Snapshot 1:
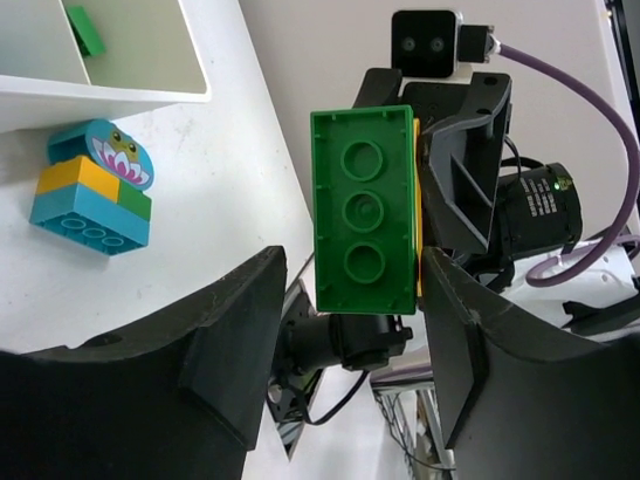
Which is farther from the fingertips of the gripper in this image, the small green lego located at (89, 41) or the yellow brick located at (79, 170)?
The small green lego
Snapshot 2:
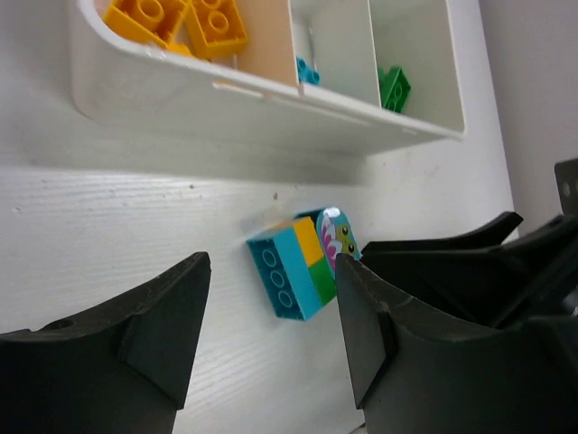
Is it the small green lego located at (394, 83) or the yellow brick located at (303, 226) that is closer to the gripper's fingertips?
The yellow brick
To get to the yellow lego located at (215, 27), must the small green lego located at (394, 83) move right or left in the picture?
Left
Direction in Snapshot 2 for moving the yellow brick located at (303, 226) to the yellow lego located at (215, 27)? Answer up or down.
Up
